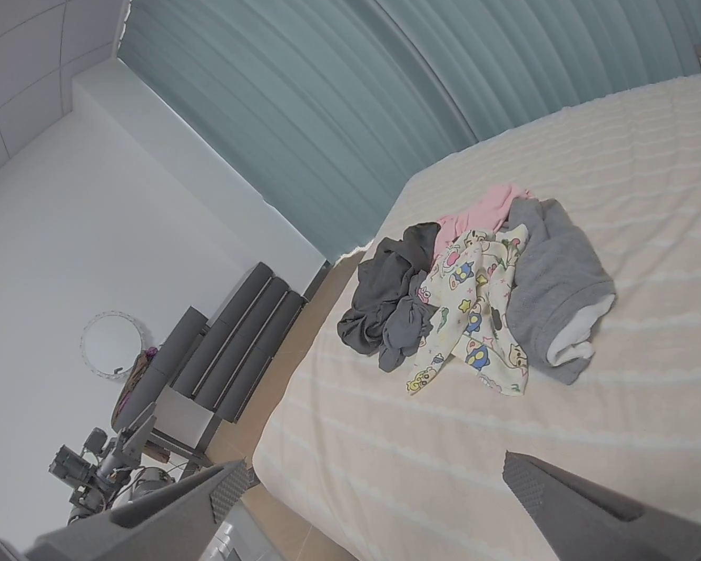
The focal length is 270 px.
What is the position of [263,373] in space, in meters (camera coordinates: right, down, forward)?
(-0.704, 0.721, 2.048)

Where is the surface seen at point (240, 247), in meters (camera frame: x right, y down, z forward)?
(-0.905, -0.289, 2.210)

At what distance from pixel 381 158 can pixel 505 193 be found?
1.326 metres

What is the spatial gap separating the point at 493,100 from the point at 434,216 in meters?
0.883

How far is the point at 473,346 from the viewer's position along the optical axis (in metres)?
0.378

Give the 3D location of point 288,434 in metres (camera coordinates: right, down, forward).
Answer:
(-0.150, 0.354, 0.568)

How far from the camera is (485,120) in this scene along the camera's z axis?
125.1cm

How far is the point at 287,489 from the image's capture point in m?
0.440

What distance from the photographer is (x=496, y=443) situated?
0.891 feet

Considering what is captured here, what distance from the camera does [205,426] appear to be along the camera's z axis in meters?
1.874

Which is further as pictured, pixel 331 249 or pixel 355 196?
pixel 331 249

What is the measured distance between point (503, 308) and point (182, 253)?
243.2 cm

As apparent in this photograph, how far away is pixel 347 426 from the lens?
0.468 metres

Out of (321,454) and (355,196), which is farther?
(355,196)

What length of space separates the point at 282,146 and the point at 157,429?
2311mm

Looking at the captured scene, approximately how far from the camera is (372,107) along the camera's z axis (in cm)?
148.7

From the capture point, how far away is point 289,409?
644mm

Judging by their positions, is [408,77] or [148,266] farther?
[148,266]

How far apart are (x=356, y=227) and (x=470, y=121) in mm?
1199

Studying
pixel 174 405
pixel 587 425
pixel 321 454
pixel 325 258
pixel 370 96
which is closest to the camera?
pixel 587 425

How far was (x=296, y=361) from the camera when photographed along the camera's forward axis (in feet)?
6.017

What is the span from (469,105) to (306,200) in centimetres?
140.3

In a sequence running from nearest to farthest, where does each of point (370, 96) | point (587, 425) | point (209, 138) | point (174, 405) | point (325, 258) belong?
point (587, 425)
point (370, 96)
point (174, 405)
point (209, 138)
point (325, 258)
